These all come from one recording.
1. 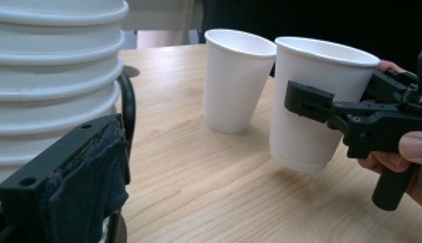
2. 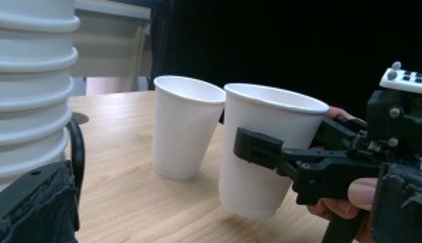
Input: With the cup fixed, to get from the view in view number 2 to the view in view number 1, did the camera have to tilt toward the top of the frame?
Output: no
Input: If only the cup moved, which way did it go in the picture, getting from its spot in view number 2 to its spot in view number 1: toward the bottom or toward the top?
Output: toward the top
